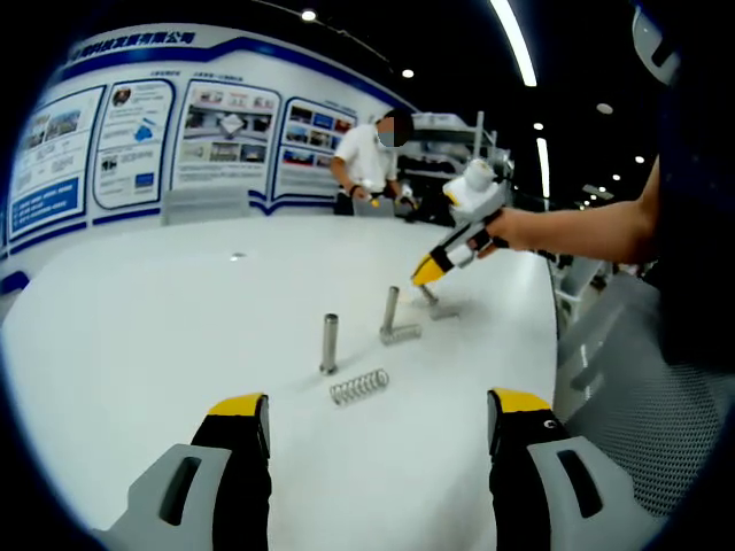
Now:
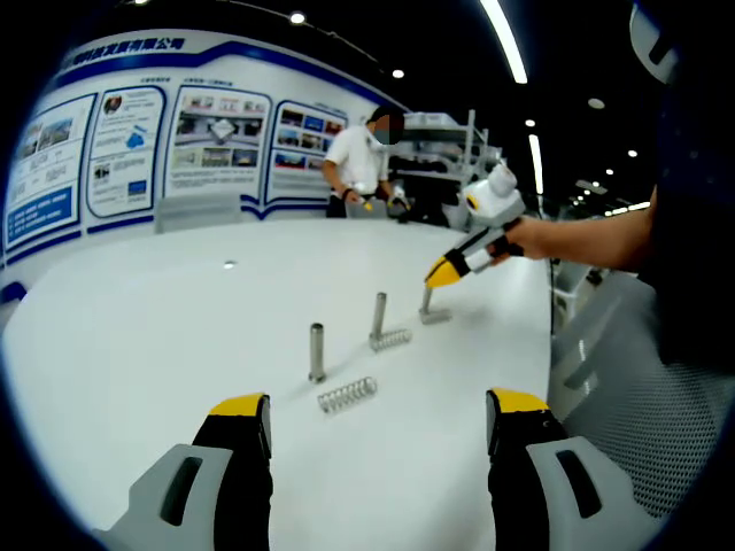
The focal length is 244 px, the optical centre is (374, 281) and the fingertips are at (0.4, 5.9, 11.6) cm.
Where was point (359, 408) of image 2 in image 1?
[370, 400]
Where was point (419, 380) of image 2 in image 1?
[429, 374]
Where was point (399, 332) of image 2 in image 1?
[409, 326]
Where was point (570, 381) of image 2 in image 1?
[575, 382]
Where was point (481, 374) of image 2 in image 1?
[489, 370]
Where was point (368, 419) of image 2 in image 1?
[377, 412]
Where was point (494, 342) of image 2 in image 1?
[502, 340]
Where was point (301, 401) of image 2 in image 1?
[312, 392]
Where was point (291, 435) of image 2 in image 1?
[301, 426]
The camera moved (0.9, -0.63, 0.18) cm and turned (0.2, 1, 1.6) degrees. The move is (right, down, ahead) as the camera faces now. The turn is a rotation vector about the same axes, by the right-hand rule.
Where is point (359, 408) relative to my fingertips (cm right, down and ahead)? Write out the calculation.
Match in image 1: (370, 400)
Lens distortion: too large to triangulate
Estimated depth ≈ 18.6 cm
Right of the camera ≈ -1.2 cm
Down from the camera ≈ 10.7 cm
Offset = (right, down, depth) − fingertips = (-1.2, 10.7, 18.6) − (0.4, 5.9, 11.6) = (-1.6, 4.8, 7.0) cm
Between the fingers? no
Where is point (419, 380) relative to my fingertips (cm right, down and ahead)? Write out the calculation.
Match in image 1: (429, 374)
Lens distortion: small
Without the rotation = (429, 374) rotated by (-0.2, -1, -1.6) degrees = (427, 373)
Shift in x = 427 − 419 = 8 px, too small to triangulate
Estimated depth ≈ 22.7 cm
Right of the camera ≈ 4.6 cm
Down from the camera ≈ 9.9 cm
Offset = (right, down, depth) − fingertips = (4.6, 9.9, 22.7) − (0.4, 5.9, 11.6) = (4.2, 4.0, 11.1) cm
Between the fingers? no
